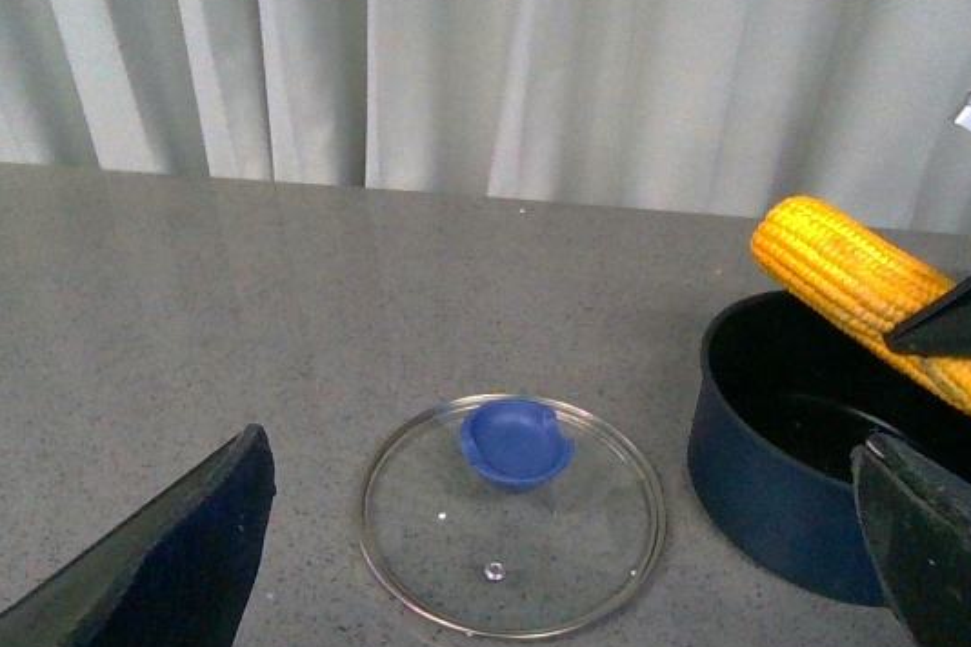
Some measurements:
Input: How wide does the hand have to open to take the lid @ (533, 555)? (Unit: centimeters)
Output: 11.7 cm
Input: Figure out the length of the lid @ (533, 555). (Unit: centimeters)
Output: 16.6 cm
